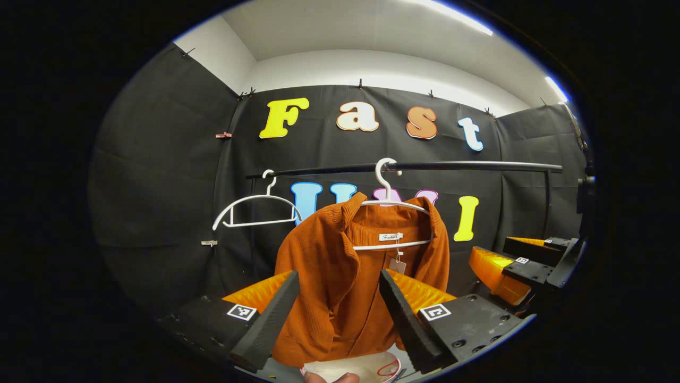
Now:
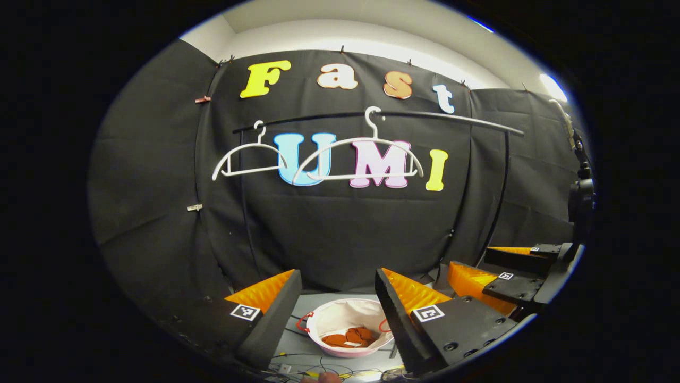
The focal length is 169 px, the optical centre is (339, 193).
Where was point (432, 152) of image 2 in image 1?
[462, 199]
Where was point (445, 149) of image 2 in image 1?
[476, 194]
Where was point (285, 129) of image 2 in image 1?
[302, 178]
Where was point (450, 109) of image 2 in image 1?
[479, 146]
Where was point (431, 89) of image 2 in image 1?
[456, 124]
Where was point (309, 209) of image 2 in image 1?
hidden
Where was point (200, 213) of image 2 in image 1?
[214, 249]
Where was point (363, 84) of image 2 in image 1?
[385, 124]
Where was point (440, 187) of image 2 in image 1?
[469, 237]
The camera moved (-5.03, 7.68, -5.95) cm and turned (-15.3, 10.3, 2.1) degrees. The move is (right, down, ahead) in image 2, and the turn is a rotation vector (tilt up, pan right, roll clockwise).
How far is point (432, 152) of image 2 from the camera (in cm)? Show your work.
In image 1: (462, 199)
Lens distortion: too large to triangulate
Depth by eye ≈ 96.3 cm
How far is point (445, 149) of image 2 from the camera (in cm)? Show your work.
In image 1: (476, 194)
Lens distortion: too large to triangulate
Depth by eye ≈ 97.3 cm
